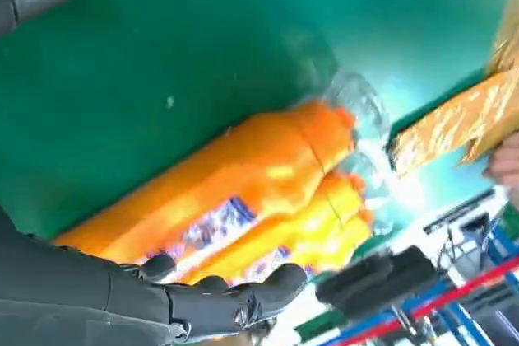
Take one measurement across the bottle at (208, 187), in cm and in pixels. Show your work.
True size ≈ 7.2 cm
Endpoints: (189, 156), (238, 235)
Size in pixels = sqrt((238 - 189)^2 + (235 - 156)^2) = 93 px
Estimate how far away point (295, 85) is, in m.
0.269
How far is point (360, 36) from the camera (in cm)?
25.2
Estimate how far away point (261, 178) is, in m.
0.252
